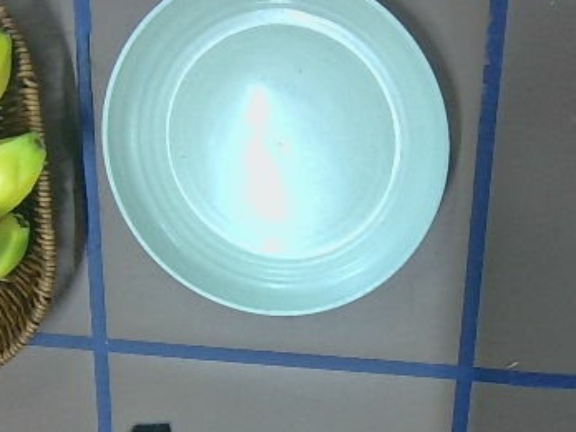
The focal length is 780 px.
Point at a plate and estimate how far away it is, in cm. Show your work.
Position in the image: (276, 122)
Edge pixels: (110, 84), (441, 194)
Size in the image = √((441 − 110)² + (194 − 84)²) = 349 px
Physical size ≈ 19.5 cm
Depth = focal length × physical size / size in the image = 780 × 19.5 / 349 = 43.6 cm
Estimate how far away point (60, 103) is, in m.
0.465
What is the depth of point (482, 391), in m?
0.492
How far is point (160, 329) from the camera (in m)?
0.501
